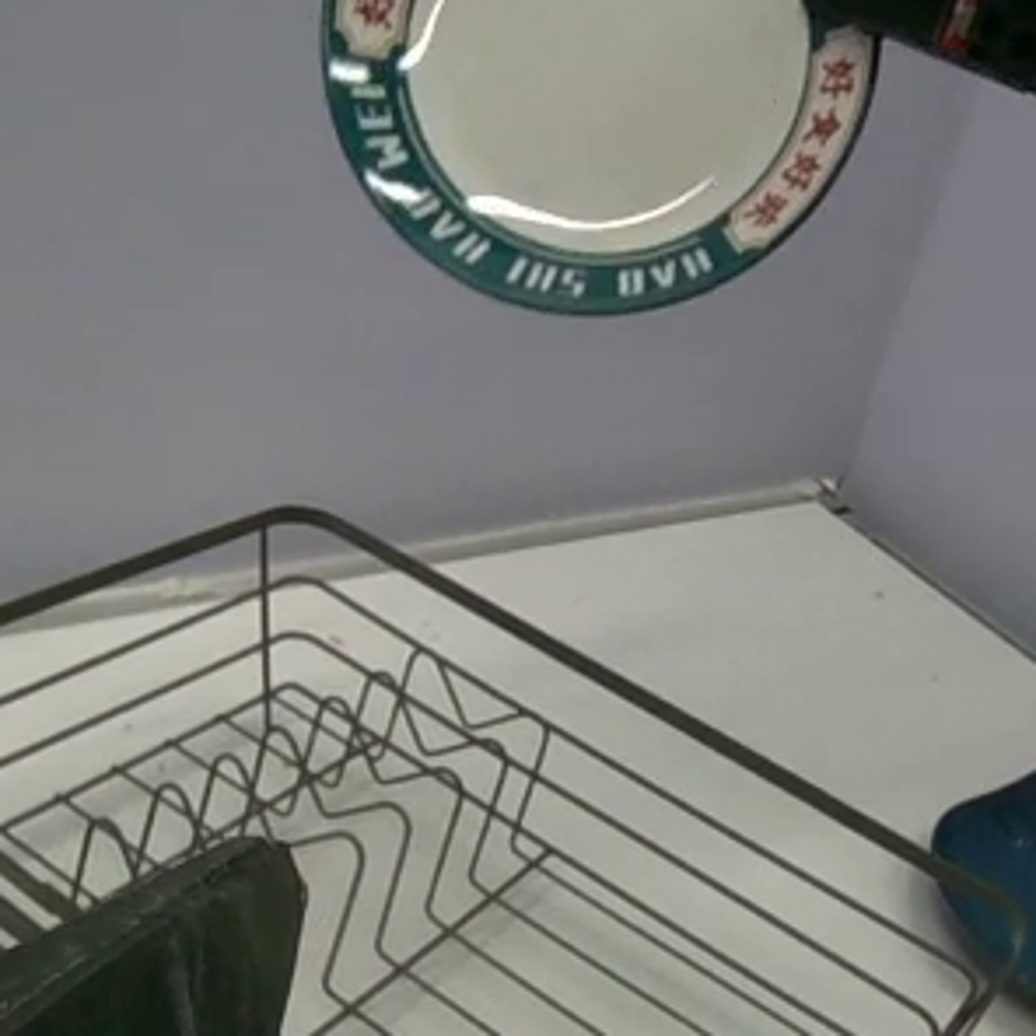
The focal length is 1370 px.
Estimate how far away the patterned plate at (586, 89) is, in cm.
48.4
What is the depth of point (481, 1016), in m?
0.573
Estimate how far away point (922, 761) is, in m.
0.820
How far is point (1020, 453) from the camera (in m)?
1.010
